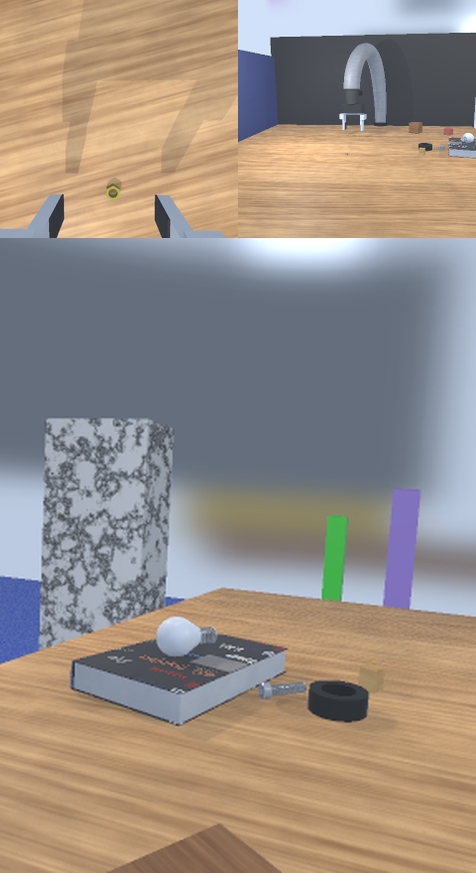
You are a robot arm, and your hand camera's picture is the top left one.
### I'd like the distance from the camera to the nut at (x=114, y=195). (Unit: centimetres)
18.6 cm.

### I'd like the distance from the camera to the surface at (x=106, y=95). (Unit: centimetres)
18.7 cm.

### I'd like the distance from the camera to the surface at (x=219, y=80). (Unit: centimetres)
19.4 cm.

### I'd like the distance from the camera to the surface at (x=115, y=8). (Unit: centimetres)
18.5 cm.

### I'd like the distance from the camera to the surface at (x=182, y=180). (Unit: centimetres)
19.4 cm.

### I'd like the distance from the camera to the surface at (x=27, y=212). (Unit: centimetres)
18.4 cm.

